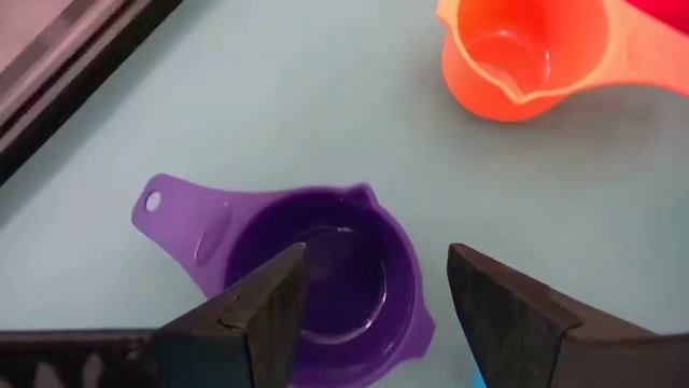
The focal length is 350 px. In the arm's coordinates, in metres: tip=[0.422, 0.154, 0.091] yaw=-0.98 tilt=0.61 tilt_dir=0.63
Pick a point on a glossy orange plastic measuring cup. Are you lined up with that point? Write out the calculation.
Glossy orange plastic measuring cup: pixel (534, 50)
Spot straight below the gripper: (371, 271)
Offset right in the picture ~ 0.100 m
Offset up in the picture ~ 0.129 m
Picture right, in the arm's axes = (cos(yaw), sin(yaw)) = (cos(-0.98), sin(-0.98)) = (0.557, -0.830)
Picture up, in the arm's axes = (-sin(yaw), cos(yaw)) = (0.830, 0.557)
Move = offset right * picture right + offset up * picture up = 0.100 * (0.557, -0.830) + 0.129 * (0.830, 0.557) = (0.163, -0.011) m
Goal = tip + move = (0.422, 0.154) + (0.163, -0.011) = (0.585, 0.143) m
Length of the move = sqrt(0.163**2 + (-0.011)**2) = 0.163 m
Lined up (within 0.02 m)? 0.163 >= 0.02, so no
